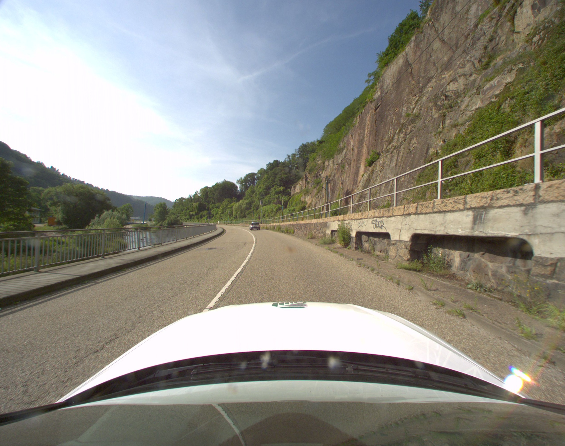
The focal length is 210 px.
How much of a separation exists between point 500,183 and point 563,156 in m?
2.10

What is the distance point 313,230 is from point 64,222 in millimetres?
85845

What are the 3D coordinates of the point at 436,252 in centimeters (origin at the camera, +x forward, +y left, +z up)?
(590, -420, -85)

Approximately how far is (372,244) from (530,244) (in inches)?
237

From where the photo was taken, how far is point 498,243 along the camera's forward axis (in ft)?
14.2

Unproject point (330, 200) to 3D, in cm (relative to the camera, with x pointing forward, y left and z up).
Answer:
(3997, -830, 408)

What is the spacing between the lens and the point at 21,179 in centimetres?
3437

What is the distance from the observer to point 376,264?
6707 millimetres

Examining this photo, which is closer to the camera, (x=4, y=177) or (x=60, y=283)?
(x=60, y=283)

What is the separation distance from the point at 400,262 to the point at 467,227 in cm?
234

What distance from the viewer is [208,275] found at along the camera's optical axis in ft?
21.6

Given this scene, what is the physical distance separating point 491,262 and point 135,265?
1112 centimetres

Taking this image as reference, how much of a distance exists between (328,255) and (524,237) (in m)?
6.46

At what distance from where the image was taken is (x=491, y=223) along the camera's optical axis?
3927mm

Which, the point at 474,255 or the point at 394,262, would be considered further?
the point at 394,262

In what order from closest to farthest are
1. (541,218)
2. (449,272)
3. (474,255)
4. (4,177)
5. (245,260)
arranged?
1. (541,218)
2. (474,255)
3. (449,272)
4. (245,260)
5. (4,177)

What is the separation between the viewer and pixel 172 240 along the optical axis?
1532 centimetres

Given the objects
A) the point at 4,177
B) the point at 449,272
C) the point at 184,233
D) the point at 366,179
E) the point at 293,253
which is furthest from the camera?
the point at 4,177

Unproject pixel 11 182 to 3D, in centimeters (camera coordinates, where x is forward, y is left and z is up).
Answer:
(3256, 4241, 600)

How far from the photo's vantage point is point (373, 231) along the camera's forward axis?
8470 millimetres

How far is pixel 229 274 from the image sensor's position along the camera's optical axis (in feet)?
21.2

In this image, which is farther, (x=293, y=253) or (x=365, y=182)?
(x=365, y=182)

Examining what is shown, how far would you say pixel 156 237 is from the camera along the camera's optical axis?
12.9 metres
